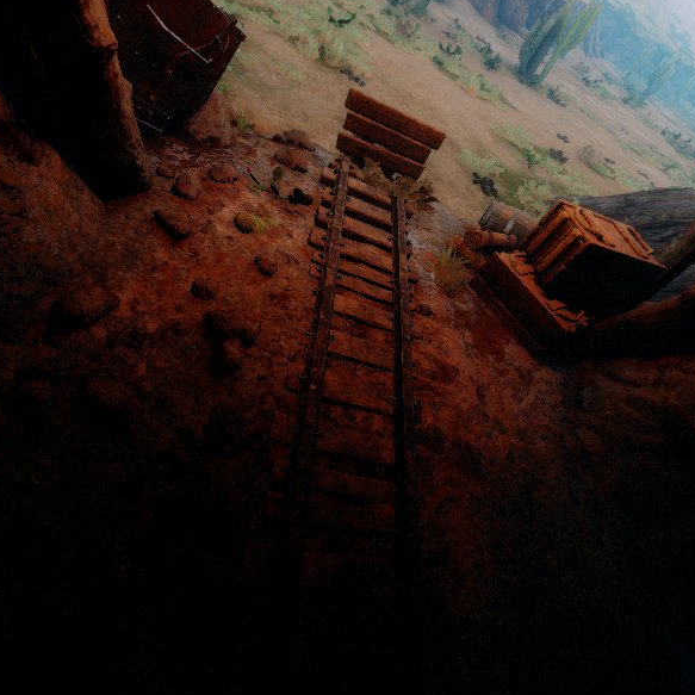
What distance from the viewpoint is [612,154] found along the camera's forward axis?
14409mm

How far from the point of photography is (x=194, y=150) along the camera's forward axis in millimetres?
3900

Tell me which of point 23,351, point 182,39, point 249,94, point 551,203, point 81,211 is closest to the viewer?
point 23,351

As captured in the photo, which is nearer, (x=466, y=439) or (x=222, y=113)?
(x=466, y=439)

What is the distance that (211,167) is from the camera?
149 inches

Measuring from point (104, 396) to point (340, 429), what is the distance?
4.60 ft

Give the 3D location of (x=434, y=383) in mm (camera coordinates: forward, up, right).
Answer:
(3189, -302, 730)

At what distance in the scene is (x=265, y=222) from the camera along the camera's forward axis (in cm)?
353

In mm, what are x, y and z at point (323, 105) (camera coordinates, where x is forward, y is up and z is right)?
(6838, 4326, -422)

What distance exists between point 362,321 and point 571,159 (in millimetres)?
11815

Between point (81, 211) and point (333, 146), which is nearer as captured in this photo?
point (81, 211)

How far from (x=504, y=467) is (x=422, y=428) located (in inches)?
29.5

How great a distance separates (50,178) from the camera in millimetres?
2182

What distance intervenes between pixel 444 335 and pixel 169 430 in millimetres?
2470

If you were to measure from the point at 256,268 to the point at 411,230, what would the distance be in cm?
233

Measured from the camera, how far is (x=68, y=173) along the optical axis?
242cm

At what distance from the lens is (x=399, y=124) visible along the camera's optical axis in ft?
14.1

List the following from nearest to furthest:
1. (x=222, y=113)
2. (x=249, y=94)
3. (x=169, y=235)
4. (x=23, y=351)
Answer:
(x=23, y=351) < (x=169, y=235) < (x=222, y=113) < (x=249, y=94)

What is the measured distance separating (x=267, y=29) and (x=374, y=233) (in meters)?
6.96

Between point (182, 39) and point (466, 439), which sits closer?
point (466, 439)

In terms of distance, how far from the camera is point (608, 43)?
53855 mm

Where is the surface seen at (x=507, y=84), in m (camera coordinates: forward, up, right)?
(14.68, 10.10, 6.14)

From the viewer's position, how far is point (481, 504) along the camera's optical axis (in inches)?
108
